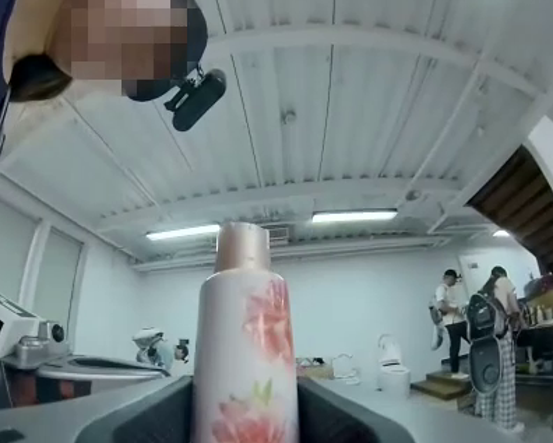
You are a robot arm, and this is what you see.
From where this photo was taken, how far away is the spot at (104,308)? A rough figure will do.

Approximately 270 cm.

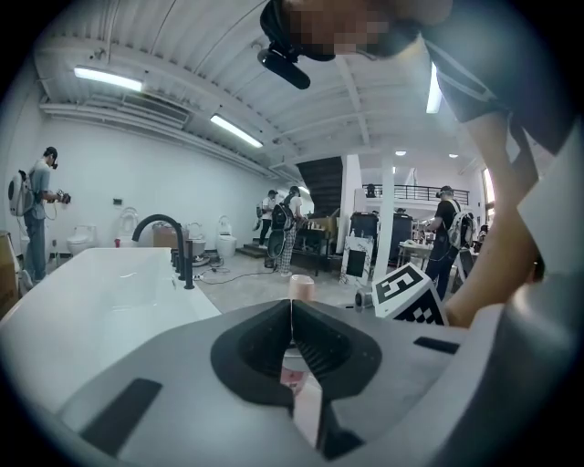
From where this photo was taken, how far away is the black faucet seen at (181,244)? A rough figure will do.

Approximately 51 cm.

